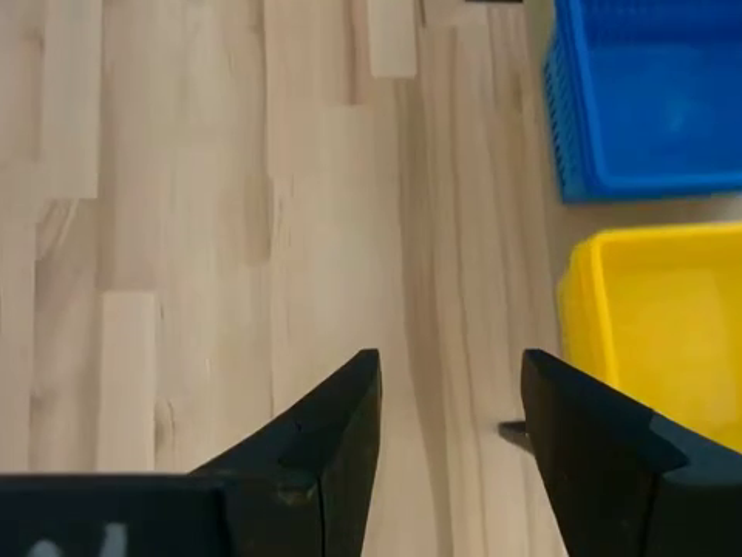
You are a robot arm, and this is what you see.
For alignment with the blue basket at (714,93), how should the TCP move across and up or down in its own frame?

20.3 centimetres to the right, then 5.6 centimetres up

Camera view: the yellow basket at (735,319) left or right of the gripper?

right

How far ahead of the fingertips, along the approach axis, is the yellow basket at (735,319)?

about 20.0 centimetres

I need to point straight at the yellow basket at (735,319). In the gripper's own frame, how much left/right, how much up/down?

20.0 centimetres to the right, then 8.1 centimetres down

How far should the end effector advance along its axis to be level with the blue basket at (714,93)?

about 28.0 centimetres

